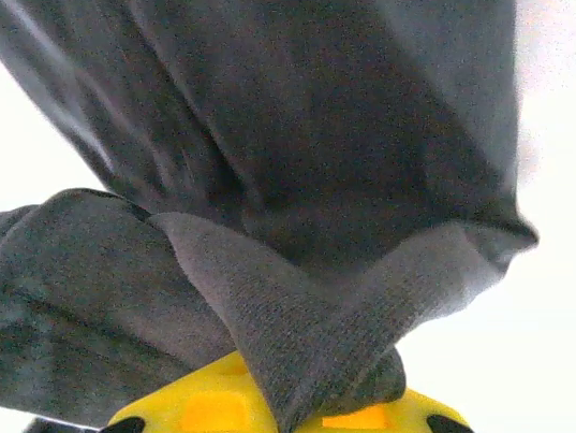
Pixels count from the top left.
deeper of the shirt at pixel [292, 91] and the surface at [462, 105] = The shirt at pixel [292, 91]
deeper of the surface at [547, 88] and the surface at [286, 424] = The surface at [547, 88]
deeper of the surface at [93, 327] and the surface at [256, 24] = The surface at [256, 24]
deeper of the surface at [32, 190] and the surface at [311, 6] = The surface at [32, 190]
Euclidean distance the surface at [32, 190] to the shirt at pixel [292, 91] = 23.8 cm
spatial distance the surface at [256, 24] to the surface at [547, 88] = 9.2 cm
